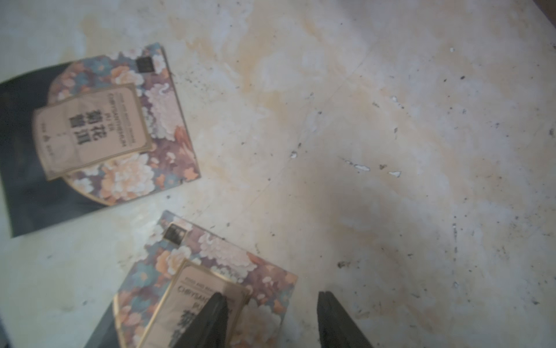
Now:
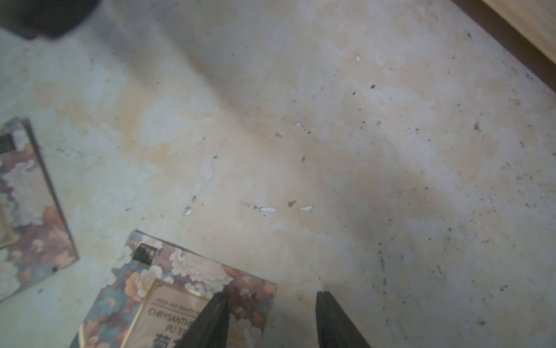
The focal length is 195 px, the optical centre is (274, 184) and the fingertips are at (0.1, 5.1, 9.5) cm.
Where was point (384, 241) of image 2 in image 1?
[459, 215]
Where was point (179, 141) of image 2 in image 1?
[290, 93]
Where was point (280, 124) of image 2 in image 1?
[378, 95]
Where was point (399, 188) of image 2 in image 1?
[476, 172]
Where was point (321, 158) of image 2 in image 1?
[411, 132]
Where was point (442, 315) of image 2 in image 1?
[501, 288]
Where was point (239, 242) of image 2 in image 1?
[335, 190]
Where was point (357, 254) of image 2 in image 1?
[434, 222]
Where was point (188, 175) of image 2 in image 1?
[295, 124]
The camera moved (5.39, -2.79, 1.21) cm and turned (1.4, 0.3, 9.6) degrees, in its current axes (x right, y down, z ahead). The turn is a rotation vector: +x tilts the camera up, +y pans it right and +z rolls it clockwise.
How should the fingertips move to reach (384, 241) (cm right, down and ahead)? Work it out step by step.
Match in image 1: (459, 215)
Lens distortion: small
Without the rotation = (459, 215) rotated by (-1.4, -0.3, -9.6) degrees = (460, 189)
Shift in x = 460 − 384 = 76 px
Pixels from centre = 460 − 274 = 186 px
Depth = (focal length × move right − pixels from centre × move ahead) / shift = (195 × 5.39 − 186 × 1.21) / 76 = (1051.05 − 225.06) / 76 = 825.99 / 76 = 10.9 cm
Right of the camera ≈ 6.2 cm
Down from the camera ≈ 2.9 cm
Offset = (right, down, depth) − fingertips = (6.2, 2.9, 10.9) − (0.1, 5.1, 9.5) = (6.1, -2.2, 1.4) cm
Is that point where the fingertips would close? no
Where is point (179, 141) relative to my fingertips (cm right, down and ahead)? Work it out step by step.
Match in image 1: (290, 93)
Lens distortion: small
Without the rotation = (290, 93) rotated by (-1.4, -0.3, -9.6) degrees = (274, 97)
Shift in x = 274 − 179 = 95 px
Pixels from centre = 274 − 274 = 0 px
Depth = (focal length × move right − pixels from centre × move ahead) / shift = (195 × 5.39 − 0 × 1.21) / 95 = (1051.05 − 0) / 95 = 1051.05 / 95 = 11.1 cm
Right of the camera = (x − centre x) × depth / focal length = (179 − 274) × 11.1 / 195 = -5.4 cm
Down from the camera = (y − centre y) × depth / focal length = (141 − 184) × 11.1 / 195 = -2.4 cm
Offset = (right, down, depth) − fingertips = (-5.4, -2.4, 11.1) − (0.1, 5.1, 9.5) = (-5.5, -7.5, 1.6) cm
Is that point where the fingertips would close? no
